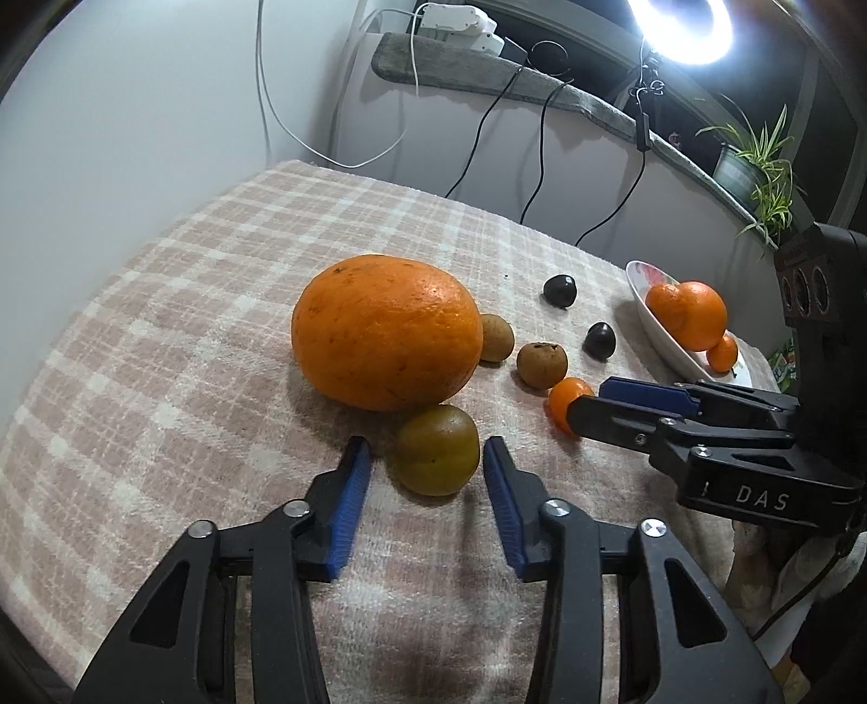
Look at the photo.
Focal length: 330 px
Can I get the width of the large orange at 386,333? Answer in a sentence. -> The true width of the large orange at 386,333 is 6.5 cm.
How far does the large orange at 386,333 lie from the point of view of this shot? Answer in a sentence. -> Seen from the camera, the large orange at 386,333 lies at a depth of 9.5 cm.
